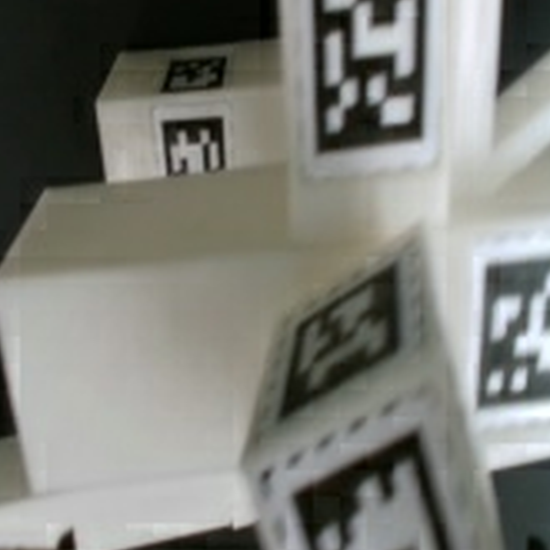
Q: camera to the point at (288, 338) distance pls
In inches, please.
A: Relative to the camera, the point at (288, 338) sits at a depth of 4 inches.
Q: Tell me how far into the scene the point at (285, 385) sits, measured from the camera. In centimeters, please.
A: The z-distance from the camera to the point at (285, 385) is 9 centimeters.
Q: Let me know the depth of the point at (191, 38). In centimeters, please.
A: The point at (191, 38) has a depth from the camera of 19 centimeters.
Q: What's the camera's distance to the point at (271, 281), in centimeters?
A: In this image, the depth of the point at (271, 281) is roughly 11 centimeters.
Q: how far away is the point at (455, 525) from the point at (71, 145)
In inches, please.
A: The Euclidean distance from the point at (71, 145) to the point at (455, 525) measures 7 inches.
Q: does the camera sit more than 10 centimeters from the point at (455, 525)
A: no
